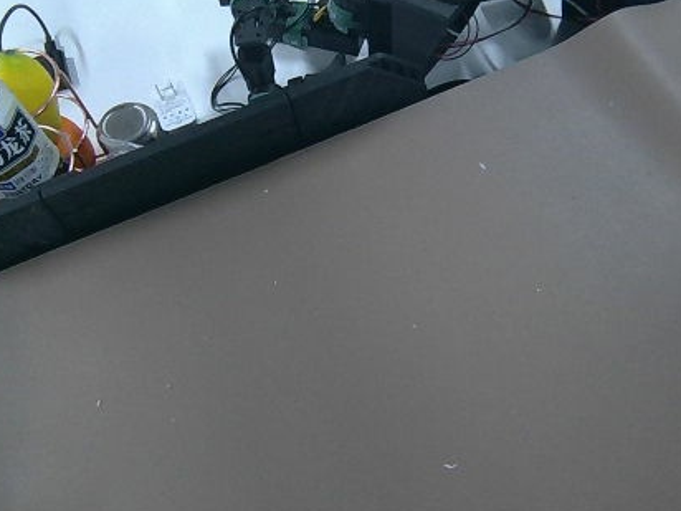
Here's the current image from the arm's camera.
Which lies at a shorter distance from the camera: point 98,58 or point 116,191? Point 116,191
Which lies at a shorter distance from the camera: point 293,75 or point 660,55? Point 660,55
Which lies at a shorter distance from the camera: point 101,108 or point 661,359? Point 661,359
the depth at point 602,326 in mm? 493 mm
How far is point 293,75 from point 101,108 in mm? 191 mm
